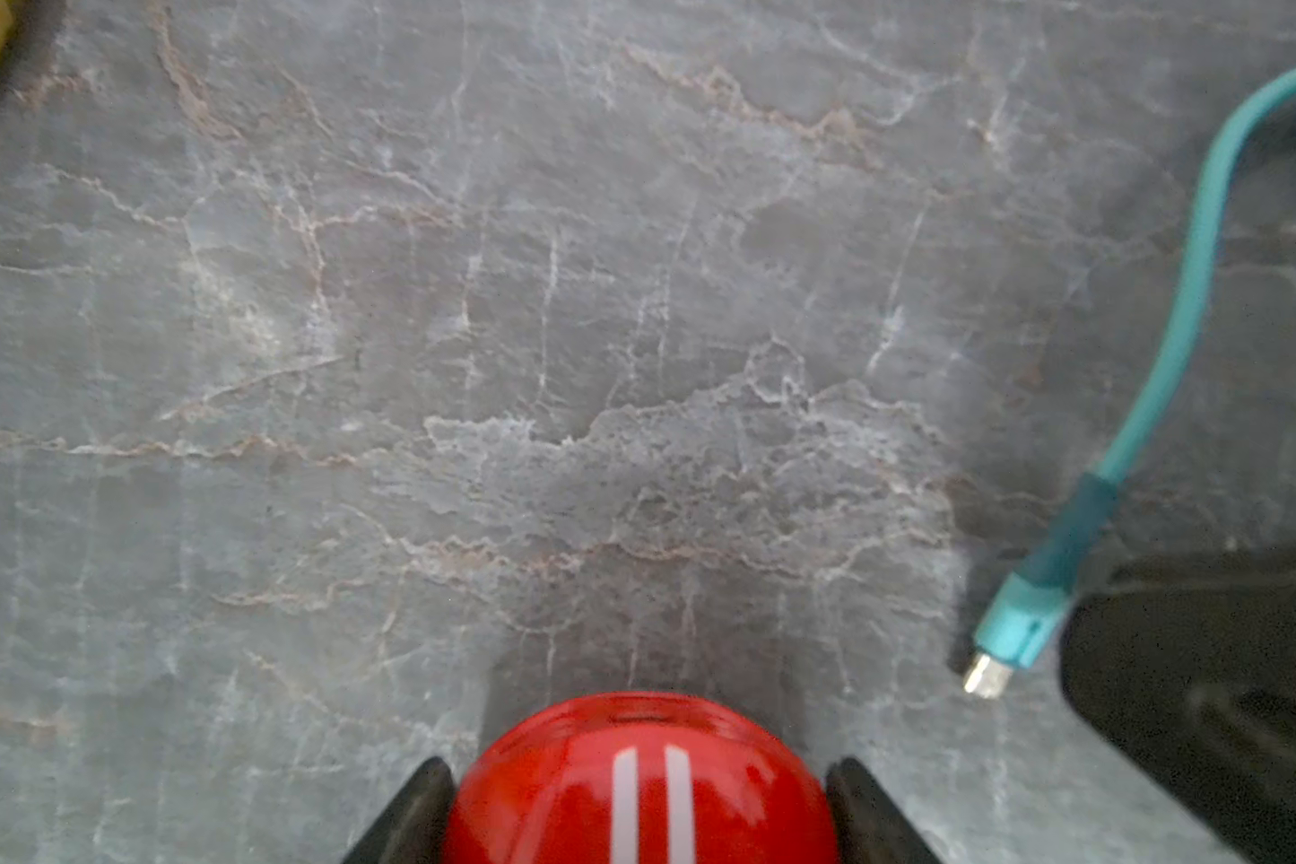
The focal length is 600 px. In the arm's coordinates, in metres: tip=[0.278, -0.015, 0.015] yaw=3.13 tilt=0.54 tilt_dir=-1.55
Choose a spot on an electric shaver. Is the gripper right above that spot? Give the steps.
Electric shaver: at (639, 835)
Where the gripper would land: (641, 779)
Offset right in the picture ~ 0.000 m
Offset up in the picture ~ 0.006 m, after correcting for the viewing angle (in raw pixels, the point is below the landing spot)
Picture right, in the arm's axes = (cos(yaw), sin(yaw)) = (cos(3.13), sin(3.13)) = (-1.000, 0.012)
Picture up, in the arm's axes = (-sin(yaw), cos(yaw)) = (-0.012, -1.000)
Move = offset right * picture right + offset up * picture up = 0.000 * (-1.000, 0.012) + 0.006 * (-0.012, -1.000) = (0.000, -0.006) m
Target = tip + move = (0.278, -0.015) + (0.000, -0.006) = (0.278, -0.021) m
Distance to move = sqrt(0.000**2 + (-0.006)**2) = 0.006 m
Lined up (within 0.02 m)? 0.006 < 0.02, so yes
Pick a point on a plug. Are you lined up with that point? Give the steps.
Plug: at (1025, 623)
Where the gripper would land: (641, 779)
Offset right in the picture ~ 0.063 m
Offset up in the picture ~ 0.023 m
Picture right, in the arm's axes = (cos(yaw), sin(yaw)) = (cos(3.13), sin(3.13)) = (-1.000, 0.012)
Picture up, in the arm's axes = (-sin(yaw), cos(yaw)) = (-0.012, -1.000)
Move = offset right * picture right + offset up * picture up = 0.063 * (-1.000, 0.012) + 0.023 * (-0.012, -1.000) = (-0.063, -0.022) m
Target = tip + move = (0.278, -0.015) + (-0.063, -0.022) = (0.215, -0.037) m
Distance to move = sqrt((-0.063)**2 + (-0.022)**2) = 0.067 m
Lined up (within 0.02 m)? 0.067 >= 0.02, so no
